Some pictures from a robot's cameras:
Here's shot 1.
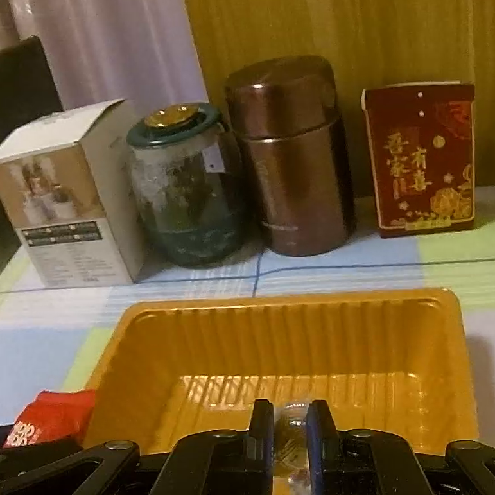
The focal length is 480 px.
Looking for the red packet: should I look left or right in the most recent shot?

Right.

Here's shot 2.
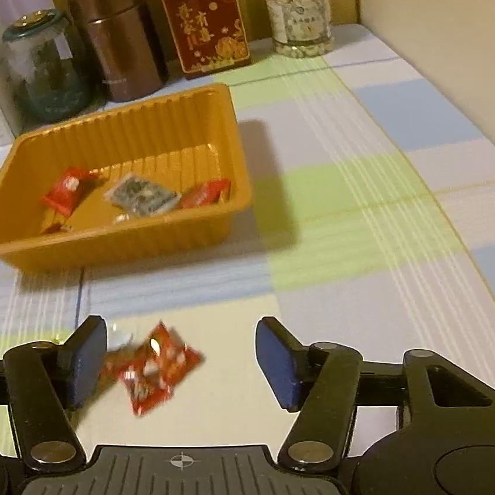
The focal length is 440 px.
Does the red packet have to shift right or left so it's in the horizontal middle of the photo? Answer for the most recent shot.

Right.

